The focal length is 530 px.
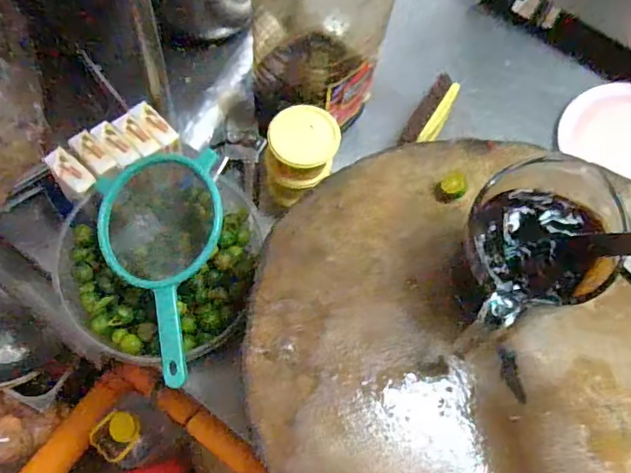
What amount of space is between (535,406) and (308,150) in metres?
0.365

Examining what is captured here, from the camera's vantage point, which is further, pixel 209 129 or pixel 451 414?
pixel 209 129

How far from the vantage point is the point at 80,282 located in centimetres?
58.7

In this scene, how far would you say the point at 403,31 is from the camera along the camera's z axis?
37.42 inches

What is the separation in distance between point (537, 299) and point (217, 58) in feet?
2.009

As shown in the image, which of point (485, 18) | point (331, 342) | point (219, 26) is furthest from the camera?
point (485, 18)

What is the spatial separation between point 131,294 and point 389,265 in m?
0.296

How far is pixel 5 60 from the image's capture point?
688 millimetres

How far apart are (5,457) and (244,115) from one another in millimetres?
947

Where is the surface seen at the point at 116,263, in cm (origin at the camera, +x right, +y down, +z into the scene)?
(-21.8, 3.1, 55.8)

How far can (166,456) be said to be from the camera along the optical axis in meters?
1.065

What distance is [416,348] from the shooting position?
1.570 ft

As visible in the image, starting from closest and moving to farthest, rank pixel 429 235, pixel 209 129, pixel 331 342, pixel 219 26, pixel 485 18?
pixel 331 342, pixel 429 235, pixel 209 129, pixel 219 26, pixel 485 18

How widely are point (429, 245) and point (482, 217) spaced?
0.085 m

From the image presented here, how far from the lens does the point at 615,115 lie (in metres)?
0.814

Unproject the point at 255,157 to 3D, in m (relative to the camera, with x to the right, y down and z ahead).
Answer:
(-0.086, -0.107, 0.754)

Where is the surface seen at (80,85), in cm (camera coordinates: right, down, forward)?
(-34.3, -21.6, 77.1)

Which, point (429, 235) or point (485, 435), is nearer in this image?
point (485, 435)

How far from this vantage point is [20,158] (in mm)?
690

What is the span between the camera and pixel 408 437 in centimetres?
44.5

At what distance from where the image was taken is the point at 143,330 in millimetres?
575

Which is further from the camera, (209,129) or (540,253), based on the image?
(209,129)

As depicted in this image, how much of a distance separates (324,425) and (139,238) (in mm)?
315
